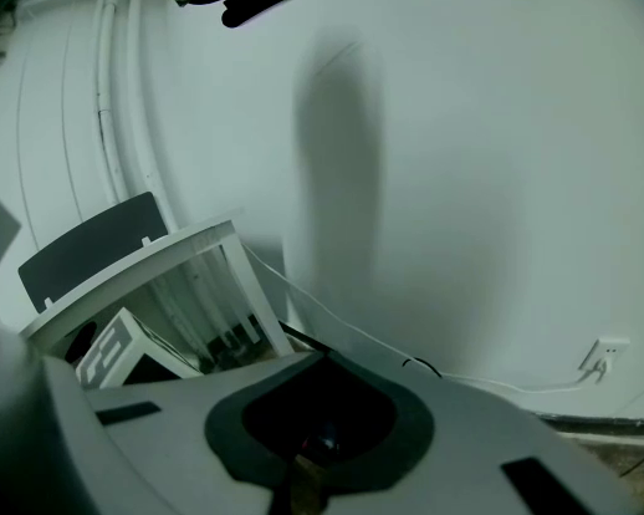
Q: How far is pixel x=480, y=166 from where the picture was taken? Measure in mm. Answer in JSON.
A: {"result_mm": 205}
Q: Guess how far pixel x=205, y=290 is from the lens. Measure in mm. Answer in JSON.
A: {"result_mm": 937}
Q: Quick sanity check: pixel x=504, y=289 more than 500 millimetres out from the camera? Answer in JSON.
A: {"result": false}
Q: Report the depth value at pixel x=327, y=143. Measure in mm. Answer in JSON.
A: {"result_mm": 359}
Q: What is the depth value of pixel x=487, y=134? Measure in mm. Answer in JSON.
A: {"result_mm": 178}
